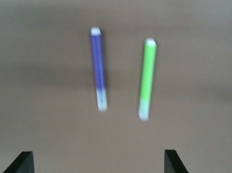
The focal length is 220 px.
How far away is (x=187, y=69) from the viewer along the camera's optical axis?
346mm

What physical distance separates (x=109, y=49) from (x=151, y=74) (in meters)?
0.07

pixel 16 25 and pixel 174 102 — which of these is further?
pixel 174 102

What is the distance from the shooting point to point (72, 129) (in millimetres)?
399

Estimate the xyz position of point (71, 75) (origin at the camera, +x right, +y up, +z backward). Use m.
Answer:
(-0.073, 0.019, -0.358)

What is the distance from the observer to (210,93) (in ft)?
1.18

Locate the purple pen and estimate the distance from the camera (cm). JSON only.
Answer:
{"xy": [99, 69], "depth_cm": 34.4}

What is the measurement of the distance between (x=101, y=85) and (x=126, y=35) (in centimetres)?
8.9

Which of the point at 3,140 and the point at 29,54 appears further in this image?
the point at 3,140

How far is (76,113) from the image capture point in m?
0.39

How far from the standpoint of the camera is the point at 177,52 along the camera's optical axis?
0.34 m

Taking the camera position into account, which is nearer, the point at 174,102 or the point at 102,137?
the point at 174,102

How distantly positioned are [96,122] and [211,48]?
0.22 metres

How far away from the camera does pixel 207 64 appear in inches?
13.43

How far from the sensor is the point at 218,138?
39.3 centimetres

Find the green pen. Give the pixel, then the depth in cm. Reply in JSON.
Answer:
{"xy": [146, 79], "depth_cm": 34.8}

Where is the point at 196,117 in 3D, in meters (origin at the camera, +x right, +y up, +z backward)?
(0.136, -0.053, -0.379)

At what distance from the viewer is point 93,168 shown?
0.43 meters

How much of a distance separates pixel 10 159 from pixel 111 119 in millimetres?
219
